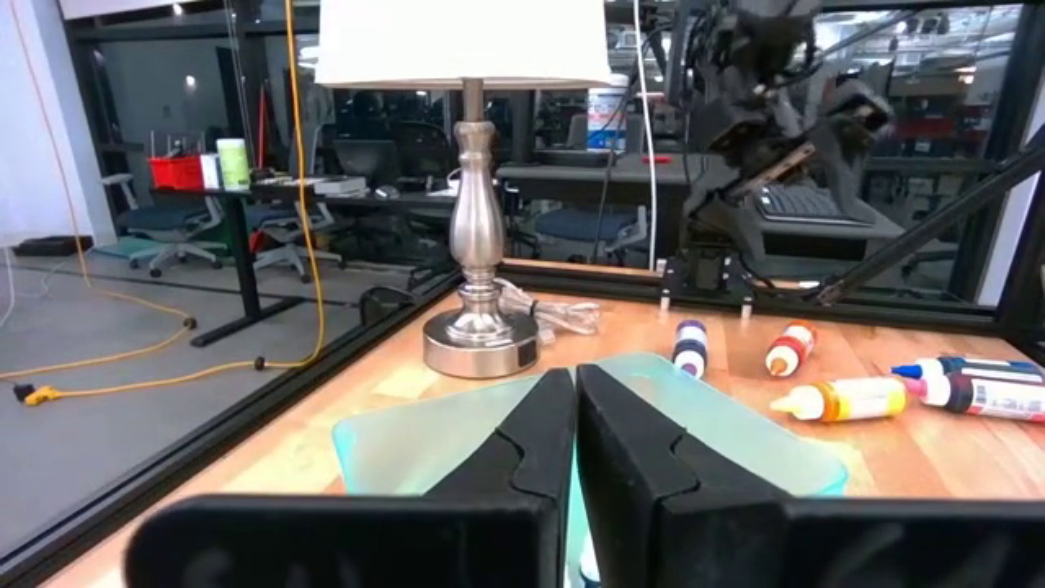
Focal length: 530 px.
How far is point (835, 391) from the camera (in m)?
0.437
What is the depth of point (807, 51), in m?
0.447
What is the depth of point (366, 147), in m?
2.246
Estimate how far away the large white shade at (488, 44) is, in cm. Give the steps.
Real size ≈ 26.2 cm
Edge pixels: (320, 44), (604, 44)
Size in pixels = 604 - 320 = 284 px
Depth = focal length · real size / size in pixels = 530 · 26.2 / 284 = 48.9 cm
